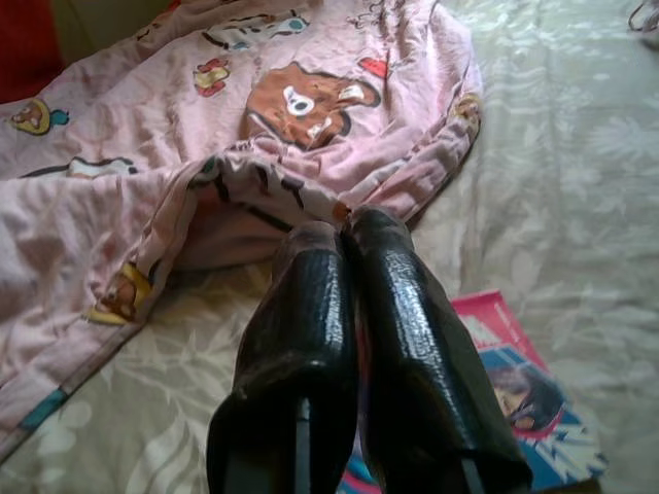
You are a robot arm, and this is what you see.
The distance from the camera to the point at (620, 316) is 32.1 centimeters.
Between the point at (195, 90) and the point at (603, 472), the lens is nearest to the point at (603, 472).
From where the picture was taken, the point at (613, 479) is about 24.7 centimeters away.
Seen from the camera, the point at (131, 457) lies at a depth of 28.3 centimeters.
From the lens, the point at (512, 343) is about 30.9 centimeters away.
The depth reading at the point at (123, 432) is 29.6 centimeters.
